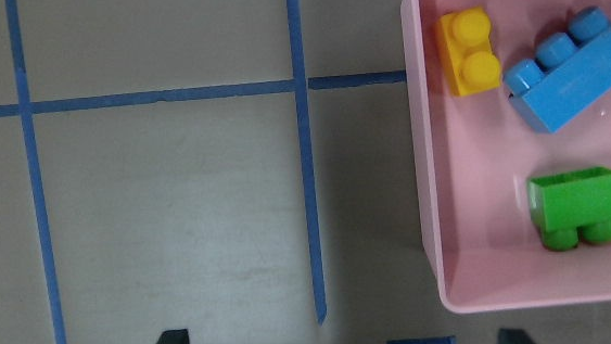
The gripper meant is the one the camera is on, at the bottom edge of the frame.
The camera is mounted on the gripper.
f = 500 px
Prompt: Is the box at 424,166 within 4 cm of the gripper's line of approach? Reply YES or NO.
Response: NO.

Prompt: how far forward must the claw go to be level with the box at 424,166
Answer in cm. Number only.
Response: 20.3

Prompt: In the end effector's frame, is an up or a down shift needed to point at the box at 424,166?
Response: up

